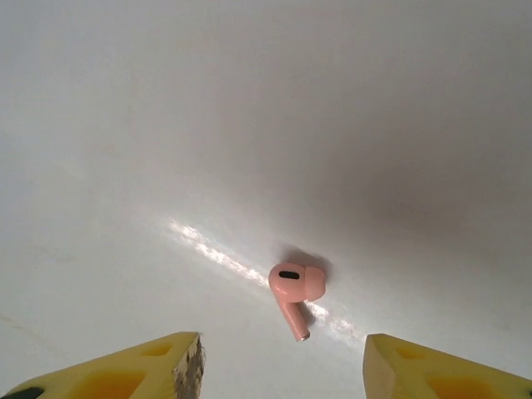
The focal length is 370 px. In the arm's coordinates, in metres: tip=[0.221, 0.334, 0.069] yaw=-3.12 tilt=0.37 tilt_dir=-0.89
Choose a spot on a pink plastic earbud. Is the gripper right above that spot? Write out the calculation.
Pink plastic earbud: at (295, 284)
Spot straight below the gripper: (312, 286)
Error right in the picture: about -0.006 m
Error up in the picture: about 0.001 m
Picture right, in the arm's axes = (cos(yaw), sin(yaw)) = (cos(-3.12), sin(-3.12)) = (-1.000, -0.022)
Picture up, in the arm's axes = (-sin(yaw), cos(yaw)) = (0.022, -1.000)
Move = error right * picture right + error up * picture up = -0.006 * (-1.000, -0.022) + 0.001 * (0.022, -1.000) = (0.006, -0.001) m
Target = tip + move = (0.221, 0.334) + (0.006, -0.001) = (0.227, 0.333) m
Length of the move = sqrt(0.006^2 + (-0.001)^2) = 0.006 m
Lined up (within 0.02 m)? 0.006 < 0.02, so yes
